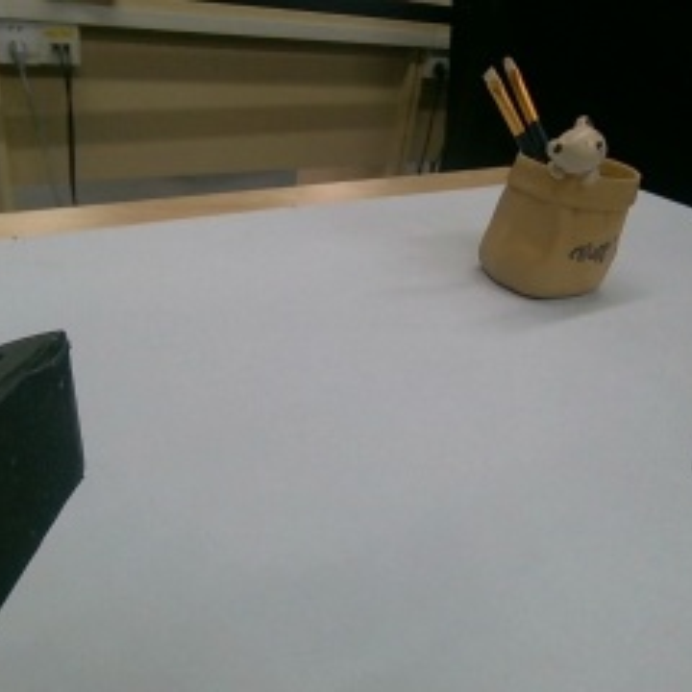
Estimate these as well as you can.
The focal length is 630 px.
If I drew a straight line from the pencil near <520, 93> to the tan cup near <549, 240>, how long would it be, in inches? About 3.5in, straight-line.
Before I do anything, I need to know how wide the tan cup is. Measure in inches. It's about 2.9in across.
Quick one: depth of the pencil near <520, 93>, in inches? It's 14.6in away.
